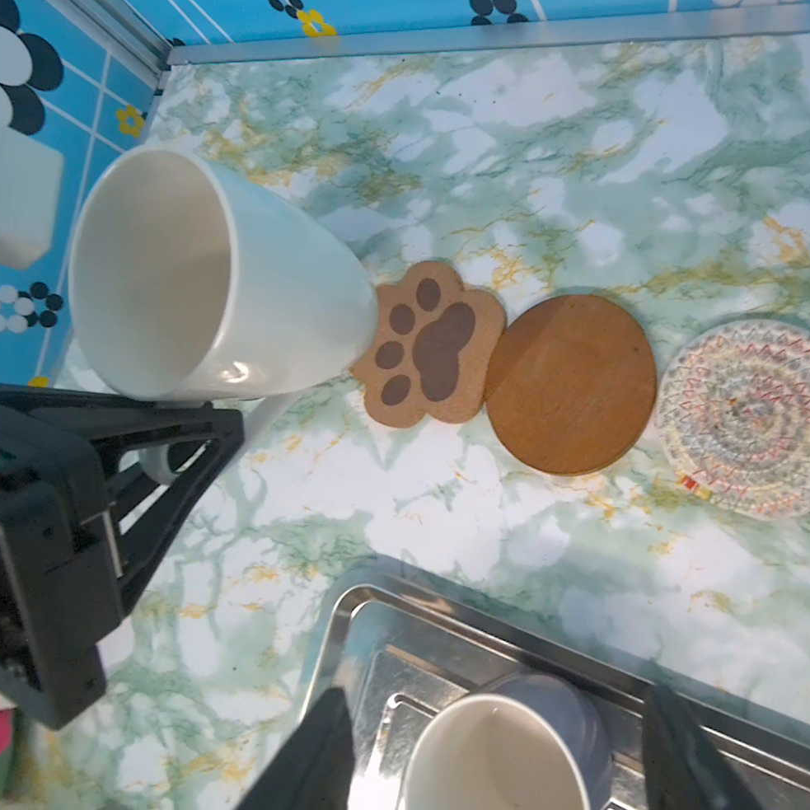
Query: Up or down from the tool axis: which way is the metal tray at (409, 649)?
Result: Down
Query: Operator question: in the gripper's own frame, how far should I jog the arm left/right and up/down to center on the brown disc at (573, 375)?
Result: Right: 0.057m, down: 0.053m
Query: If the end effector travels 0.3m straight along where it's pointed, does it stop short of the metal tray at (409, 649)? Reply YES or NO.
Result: NO
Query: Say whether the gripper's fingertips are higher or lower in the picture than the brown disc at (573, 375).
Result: Lower
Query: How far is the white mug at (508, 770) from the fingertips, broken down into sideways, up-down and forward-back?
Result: Right: 0.015m, down: 0.225m, forward: 0.131m
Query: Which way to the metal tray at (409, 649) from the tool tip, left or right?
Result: Left
